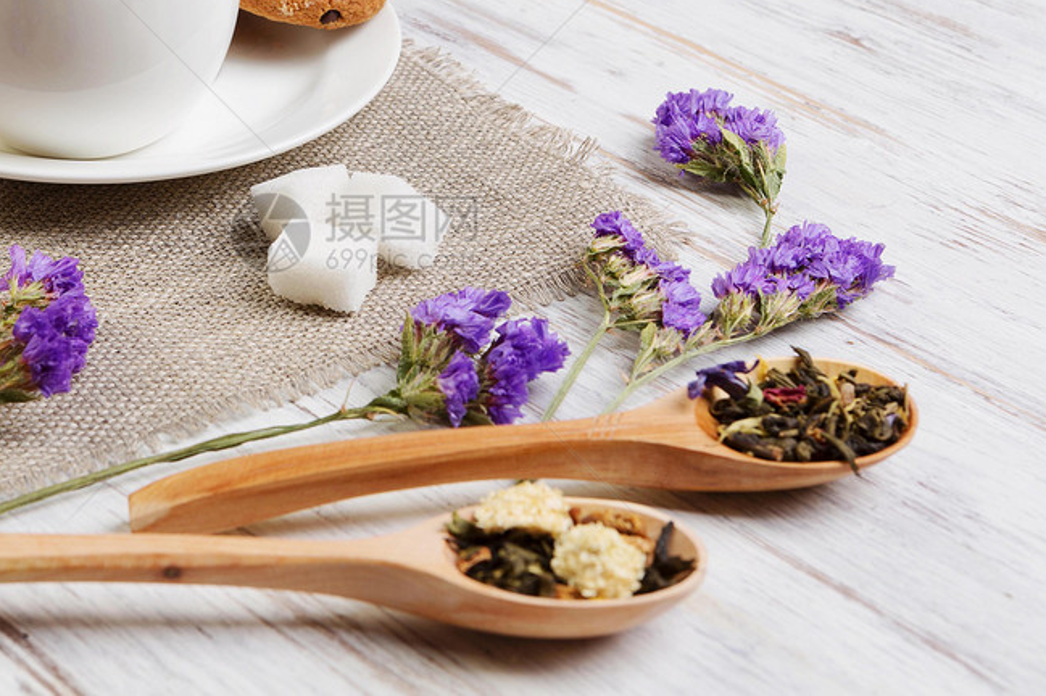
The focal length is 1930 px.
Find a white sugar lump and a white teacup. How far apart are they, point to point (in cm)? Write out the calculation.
White sugar lump: at (324, 266), depth ≈ 44.5 cm
White teacup: at (58, 8), depth ≈ 44.6 cm
Difference in the image plane ≈ 8.6 cm
Depth difference = 44.6 - 44.5 = 0.1 cm
Distance = sqrt(difference in the image plane^2 + depth difference^2) = sqrt(8.6^2 + 0.1^2) = 8.6 cm
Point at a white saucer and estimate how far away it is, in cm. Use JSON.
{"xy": [208, 140], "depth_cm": 49.0}
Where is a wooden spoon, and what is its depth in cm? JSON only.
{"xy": [219, 563], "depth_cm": 37.3}
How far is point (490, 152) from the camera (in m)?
0.506
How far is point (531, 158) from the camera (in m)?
0.503
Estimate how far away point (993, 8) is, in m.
0.587
